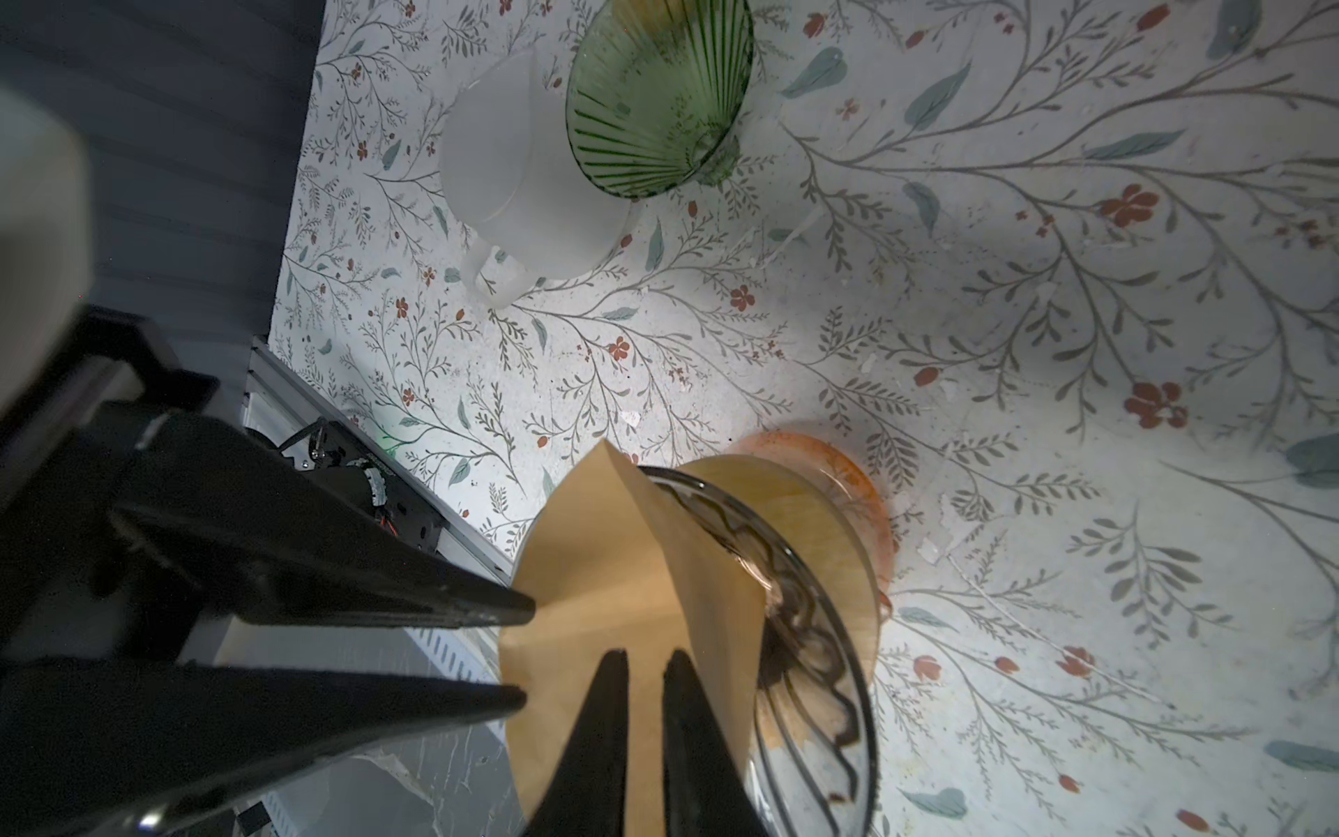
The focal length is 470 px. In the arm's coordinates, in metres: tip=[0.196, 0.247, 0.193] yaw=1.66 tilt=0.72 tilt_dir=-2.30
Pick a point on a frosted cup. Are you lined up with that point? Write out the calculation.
Frosted cup: at (518, 190)
Where the gripper would land if lowered straight down: (817, 518)
Gap right in the image ≈ -0.129 m
Gap up in the image ≈ 0.162 m
Image right, in the arm's axes = (cos(yaw), sin(yaw)) = (cos(1.66), sin(1.66)) = (-0.089, 0.996)
Image up, in the arm's axes = (-sin(yaw), cos(yaw)) = (-0.996, -0.089)
Move = gap right × image right + gap up × image up = -0.129 × (-0.089, 0.996) + 0.162 × (-0.996, -0.089) = (-0.150, -0.143) m
Goal = tip + move = (0.196, 0.247) + (-0.150, -0.143) = (0.046, 0.104) m
Distance to move = √((-0.150)² + (-0.143)²) = 0.207 m
Lined up (within 0.02 m)? 0.207 ≥ 0.02, so no
